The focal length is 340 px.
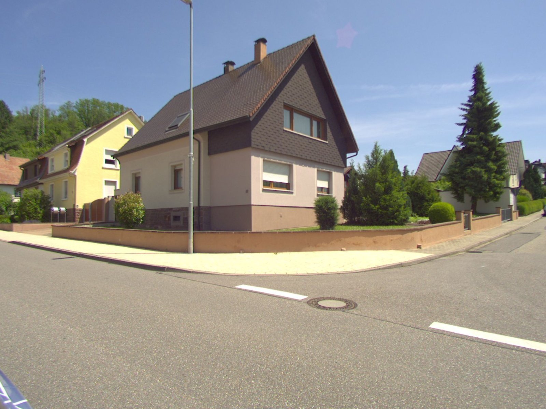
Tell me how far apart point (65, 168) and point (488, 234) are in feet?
103

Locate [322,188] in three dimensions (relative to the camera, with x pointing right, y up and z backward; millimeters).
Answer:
(2743, 844, -19065)

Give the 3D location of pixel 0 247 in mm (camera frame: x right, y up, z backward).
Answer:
(-12219, -1898, -14887)

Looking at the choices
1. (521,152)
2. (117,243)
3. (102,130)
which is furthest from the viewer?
(521,152)

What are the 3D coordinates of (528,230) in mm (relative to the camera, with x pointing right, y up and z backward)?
(15120, -1498, -20643)

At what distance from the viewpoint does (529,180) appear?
53.4m

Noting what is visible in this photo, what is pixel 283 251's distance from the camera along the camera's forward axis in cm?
1062

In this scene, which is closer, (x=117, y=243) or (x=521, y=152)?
(x=117, y=243)

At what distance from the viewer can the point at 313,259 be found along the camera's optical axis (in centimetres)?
951

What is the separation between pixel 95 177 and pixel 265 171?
19.1 meters

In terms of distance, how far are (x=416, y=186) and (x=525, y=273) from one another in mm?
17307

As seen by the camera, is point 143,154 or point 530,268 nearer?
point 530,268

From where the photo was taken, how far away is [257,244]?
34.7ft

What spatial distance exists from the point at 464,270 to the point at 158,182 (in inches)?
602

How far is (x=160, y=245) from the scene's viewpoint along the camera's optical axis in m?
11.7

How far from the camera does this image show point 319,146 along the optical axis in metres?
18.3

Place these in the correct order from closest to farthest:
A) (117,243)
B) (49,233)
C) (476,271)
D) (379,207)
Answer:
(476,271) < (117,243) < (379,207) < (49,233)

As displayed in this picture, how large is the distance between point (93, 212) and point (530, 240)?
27.4m

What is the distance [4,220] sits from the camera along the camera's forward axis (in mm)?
29845

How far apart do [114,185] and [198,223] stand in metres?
17.1

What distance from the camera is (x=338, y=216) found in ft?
44.4

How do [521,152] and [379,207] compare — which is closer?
[379,207]

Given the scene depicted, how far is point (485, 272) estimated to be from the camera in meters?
7.86
